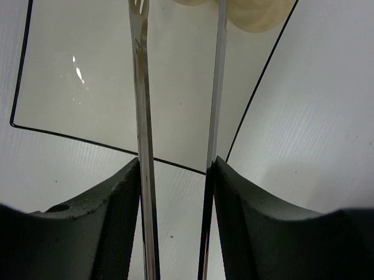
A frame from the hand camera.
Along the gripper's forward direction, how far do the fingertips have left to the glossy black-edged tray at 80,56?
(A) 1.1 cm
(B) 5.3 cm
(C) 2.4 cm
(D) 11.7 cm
D
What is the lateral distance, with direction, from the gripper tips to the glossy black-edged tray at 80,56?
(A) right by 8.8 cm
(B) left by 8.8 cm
B
